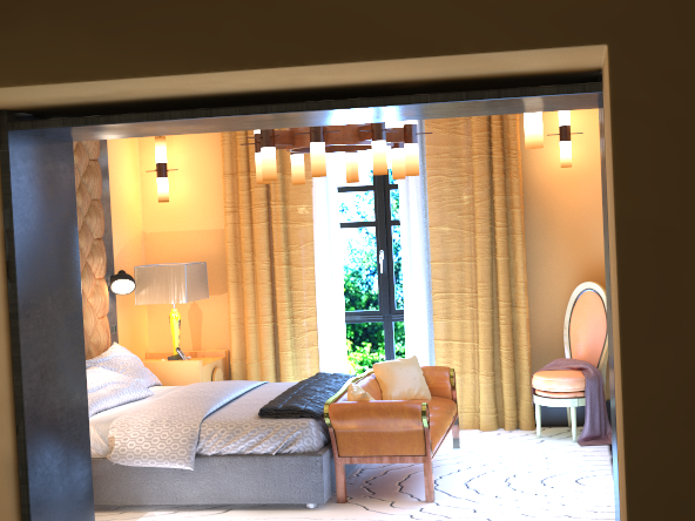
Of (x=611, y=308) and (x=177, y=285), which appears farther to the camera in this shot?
(x=177, y=285)

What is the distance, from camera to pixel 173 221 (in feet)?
28.9

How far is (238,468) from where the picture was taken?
242 inches

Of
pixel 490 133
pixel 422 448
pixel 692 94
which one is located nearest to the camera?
pixel 692 94

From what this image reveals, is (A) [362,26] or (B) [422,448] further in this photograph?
(B) [422,448]

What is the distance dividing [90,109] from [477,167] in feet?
13.4

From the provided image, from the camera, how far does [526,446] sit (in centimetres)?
745

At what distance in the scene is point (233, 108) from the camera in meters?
4.22

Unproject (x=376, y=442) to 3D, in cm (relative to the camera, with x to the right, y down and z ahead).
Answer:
(17, 108, 615)

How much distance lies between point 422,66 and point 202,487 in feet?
11.2

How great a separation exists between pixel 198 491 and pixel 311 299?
252cm

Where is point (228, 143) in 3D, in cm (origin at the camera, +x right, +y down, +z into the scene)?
(-96, -94, 847)

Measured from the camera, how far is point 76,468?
16.1 ft

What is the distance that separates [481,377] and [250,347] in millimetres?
1880

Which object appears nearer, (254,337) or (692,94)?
(692,94)

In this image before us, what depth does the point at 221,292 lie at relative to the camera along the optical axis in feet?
28.7

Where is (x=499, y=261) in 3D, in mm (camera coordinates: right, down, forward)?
(1180, 5, 8023)

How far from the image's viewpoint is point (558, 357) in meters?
8.17

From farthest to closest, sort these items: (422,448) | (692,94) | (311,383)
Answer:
1. (311,383)
2. (422,448)
3. (692,94)

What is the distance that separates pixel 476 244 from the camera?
26.7 ft

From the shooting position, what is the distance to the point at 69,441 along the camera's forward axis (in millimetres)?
4840

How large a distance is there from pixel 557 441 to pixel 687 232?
4.46m

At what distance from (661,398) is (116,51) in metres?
2.23
